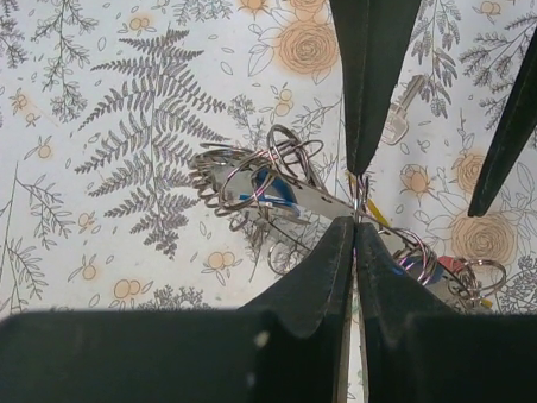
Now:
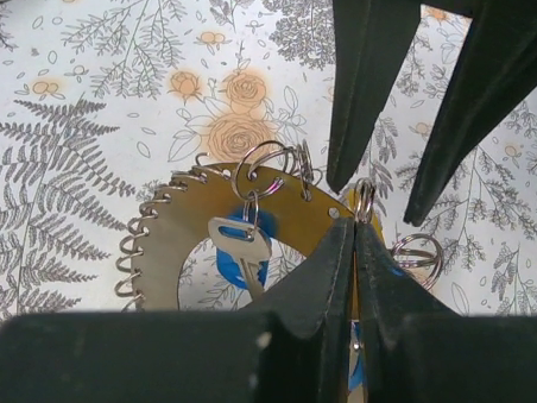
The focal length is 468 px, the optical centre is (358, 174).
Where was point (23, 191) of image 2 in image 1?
[142, 117]
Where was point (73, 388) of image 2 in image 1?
on the gripper
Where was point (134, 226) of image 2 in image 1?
[230, 138]
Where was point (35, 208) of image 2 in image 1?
[153, 130]
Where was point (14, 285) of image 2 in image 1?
[153, 192]
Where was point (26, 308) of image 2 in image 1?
[164, 208]
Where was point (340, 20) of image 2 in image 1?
moved
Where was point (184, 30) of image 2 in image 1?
out of view
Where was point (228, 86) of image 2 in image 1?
out of view
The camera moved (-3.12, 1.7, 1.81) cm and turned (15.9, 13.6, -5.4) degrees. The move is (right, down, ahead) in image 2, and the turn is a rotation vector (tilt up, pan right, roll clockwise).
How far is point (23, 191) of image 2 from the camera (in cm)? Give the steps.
Match in image 1: (142, 117)
Lens distortion: too large to triangulate
Depth ~ 25.1 cm
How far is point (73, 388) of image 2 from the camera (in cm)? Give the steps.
Match in image 1: it moves with the camera, so can't triangulate
Depth ~ 3.0 cm
